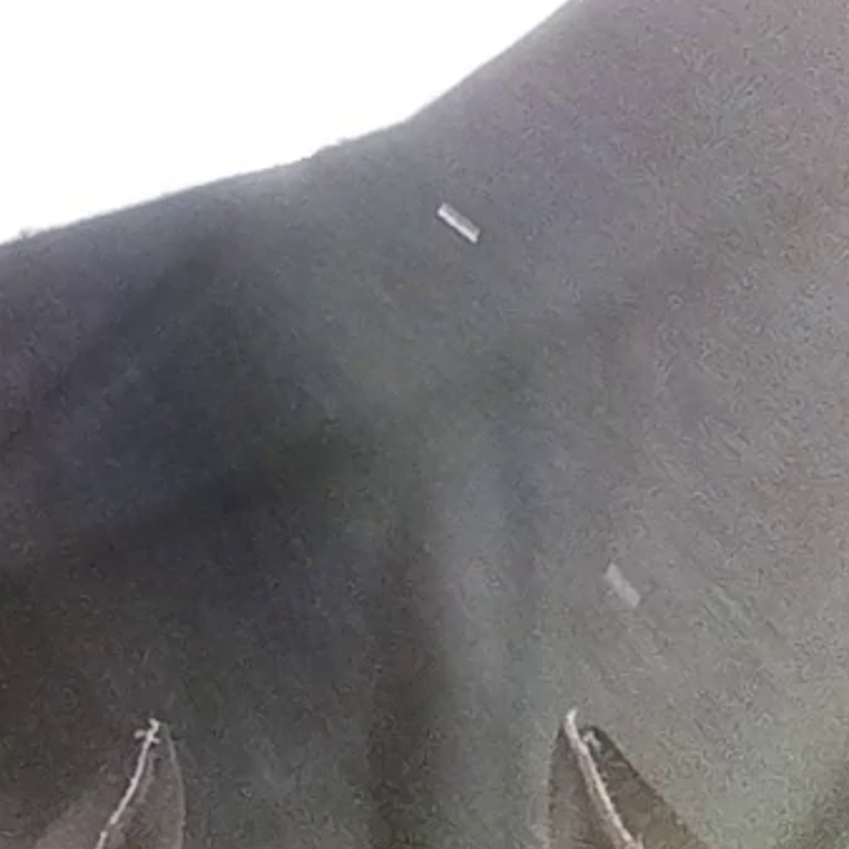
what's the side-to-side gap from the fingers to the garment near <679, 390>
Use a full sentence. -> Taken left-right from the claw, the garment near <679, 390> is located 5.8 centimetres to the right.
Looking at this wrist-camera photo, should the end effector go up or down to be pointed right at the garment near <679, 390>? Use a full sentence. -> Going by the hand-eye camera, the hand must shift toward the garment near <679, 390> up.
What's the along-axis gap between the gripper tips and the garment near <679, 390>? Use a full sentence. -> Depth-wise, along the approach, the garment near <679, 390> lies in front of the fingers by 6.9 centimetres.
